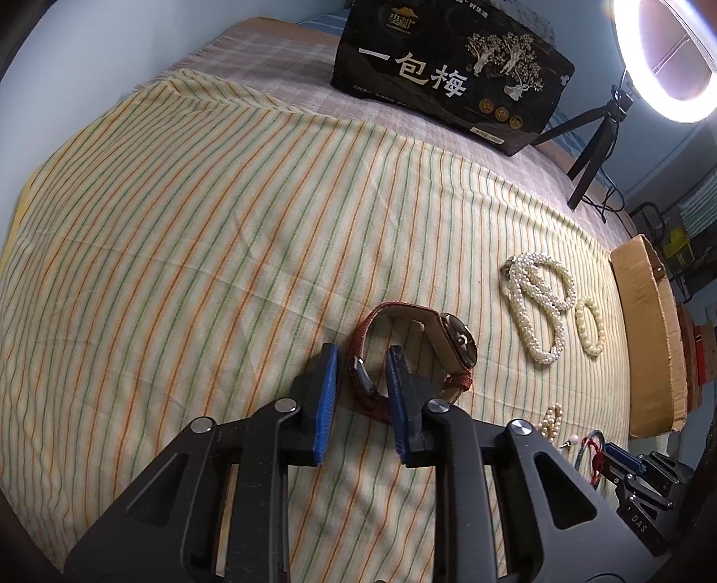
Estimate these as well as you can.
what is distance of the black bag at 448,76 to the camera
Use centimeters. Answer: About 20.4 centimeters.
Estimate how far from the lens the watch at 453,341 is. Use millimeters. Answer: It's roughly 120 millimeters from the lens.
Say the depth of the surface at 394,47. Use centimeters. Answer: I'd estimate 18.4 centimeters.
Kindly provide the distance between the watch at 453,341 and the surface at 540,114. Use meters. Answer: 0.285 meters
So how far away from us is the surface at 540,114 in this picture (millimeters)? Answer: Depth: 217 millimeters.
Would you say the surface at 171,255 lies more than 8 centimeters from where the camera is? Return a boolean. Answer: True
